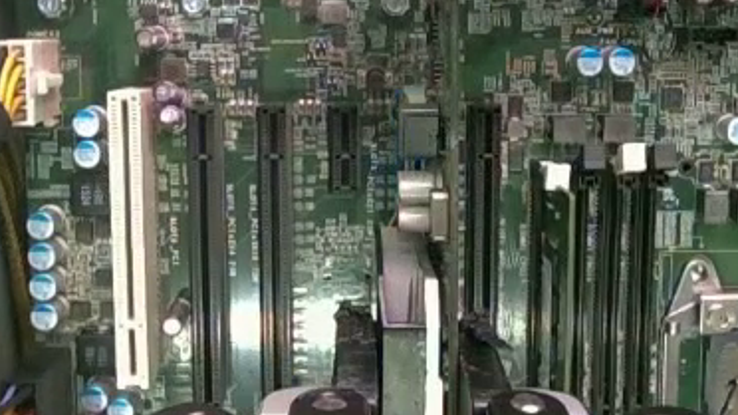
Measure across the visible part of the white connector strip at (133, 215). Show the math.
Physical size ≈ 8.6 cm
Opposite edges: (129, 88), (139, 387)
Apparent size = sqrt((139 - 129)^2 + (387 - 88)^2) = 299 px
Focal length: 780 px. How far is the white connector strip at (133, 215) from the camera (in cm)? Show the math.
Depth = focal length * physical size / apparent size = 780 * 8.6 / 299 = 22.4 cm
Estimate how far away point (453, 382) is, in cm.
13.1
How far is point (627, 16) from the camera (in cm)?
22.6
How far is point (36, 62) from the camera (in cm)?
21.1
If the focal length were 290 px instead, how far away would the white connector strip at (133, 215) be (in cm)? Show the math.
Depth = focal length * physical size / apparent size = 290 * 8.6 / 299 = 8.3 cm
